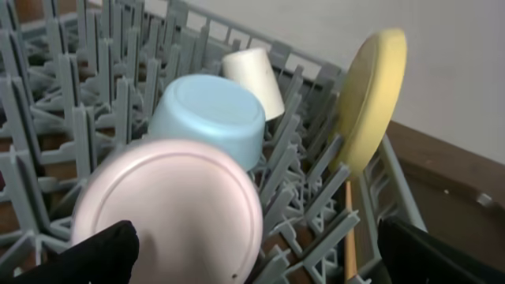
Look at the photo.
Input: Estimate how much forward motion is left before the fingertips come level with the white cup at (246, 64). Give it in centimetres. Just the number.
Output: 24.5
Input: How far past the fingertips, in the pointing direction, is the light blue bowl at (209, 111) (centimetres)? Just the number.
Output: 14.0
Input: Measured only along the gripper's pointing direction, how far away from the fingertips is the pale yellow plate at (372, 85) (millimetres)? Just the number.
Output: 163
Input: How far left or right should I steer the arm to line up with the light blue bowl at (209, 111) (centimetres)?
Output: left 3.9
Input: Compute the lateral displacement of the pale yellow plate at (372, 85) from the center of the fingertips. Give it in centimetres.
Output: right 10.9
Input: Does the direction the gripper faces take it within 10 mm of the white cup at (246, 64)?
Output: No.
